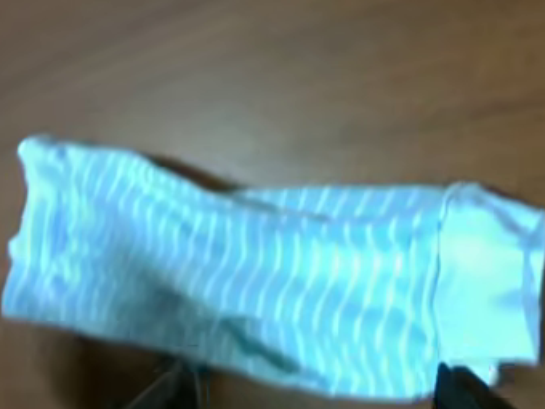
Euclidean distance, fingertips → the light blue garment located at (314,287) (mm)? Just the number. Answer: 153
